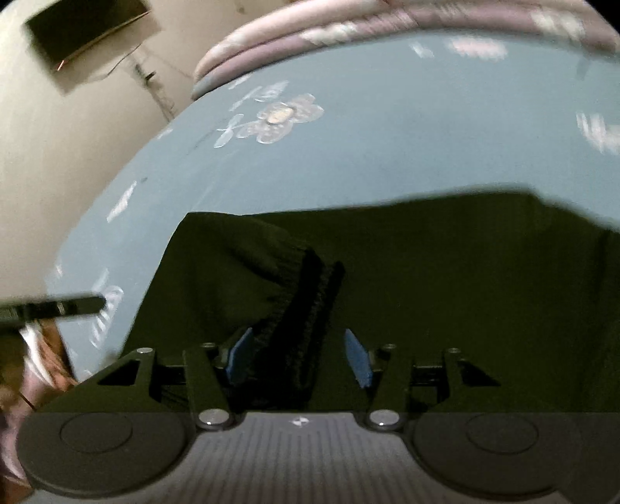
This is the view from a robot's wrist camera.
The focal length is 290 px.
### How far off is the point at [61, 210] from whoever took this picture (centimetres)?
It's 104 cm away.

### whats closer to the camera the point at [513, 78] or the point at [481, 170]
The point at [481, 170] is closer to the camera.

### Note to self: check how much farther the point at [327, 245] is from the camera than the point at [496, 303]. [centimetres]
Looks like 8 cm.

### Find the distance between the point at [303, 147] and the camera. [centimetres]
37 cm.

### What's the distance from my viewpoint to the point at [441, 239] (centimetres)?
The point at [441, 239] sits about 19 cm away.

